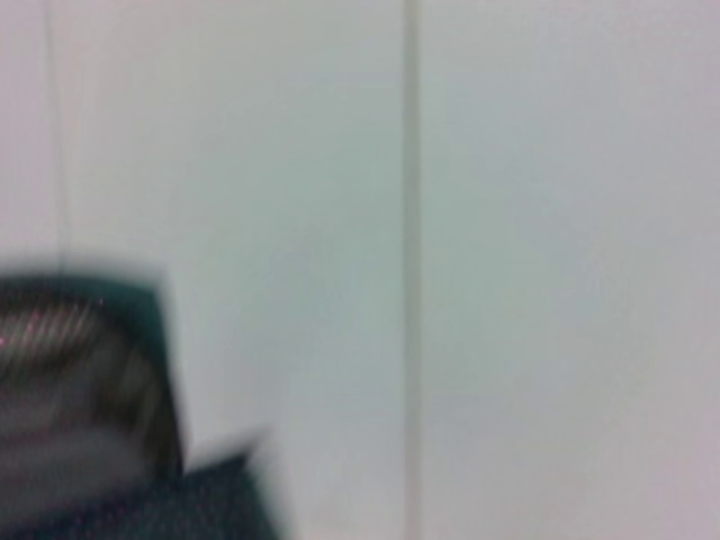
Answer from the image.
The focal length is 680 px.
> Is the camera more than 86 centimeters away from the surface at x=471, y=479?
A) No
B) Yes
A
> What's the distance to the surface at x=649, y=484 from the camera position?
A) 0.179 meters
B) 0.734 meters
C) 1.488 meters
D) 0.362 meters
D
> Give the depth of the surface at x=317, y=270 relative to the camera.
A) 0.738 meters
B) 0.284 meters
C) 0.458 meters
C
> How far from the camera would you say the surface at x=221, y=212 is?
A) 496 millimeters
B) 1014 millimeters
A
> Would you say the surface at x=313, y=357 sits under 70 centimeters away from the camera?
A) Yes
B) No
A
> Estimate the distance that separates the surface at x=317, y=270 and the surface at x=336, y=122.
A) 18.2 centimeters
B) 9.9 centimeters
B
